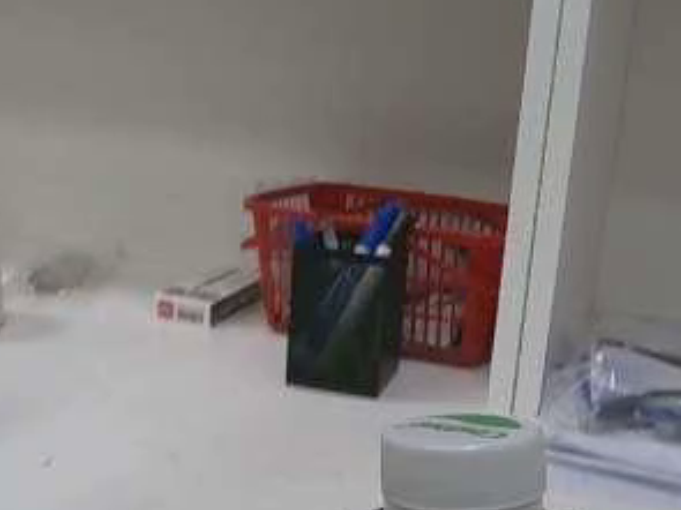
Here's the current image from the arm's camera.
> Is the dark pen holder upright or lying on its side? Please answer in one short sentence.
The pen holder is upright.
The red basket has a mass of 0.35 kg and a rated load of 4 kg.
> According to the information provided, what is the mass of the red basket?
0.35 kg
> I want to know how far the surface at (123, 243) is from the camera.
1051 mm
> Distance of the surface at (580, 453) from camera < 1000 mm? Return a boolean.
true
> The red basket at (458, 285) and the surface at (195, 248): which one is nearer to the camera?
the red basket at (458, 285)
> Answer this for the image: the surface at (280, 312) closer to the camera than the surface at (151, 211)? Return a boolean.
true
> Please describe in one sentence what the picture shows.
The picture shows a white surface holding a dark pen holder with blue-capped pens, a red plastic basket, a small white box and a container with a white lid, beside a white vertical panel.
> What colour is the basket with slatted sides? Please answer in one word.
Red
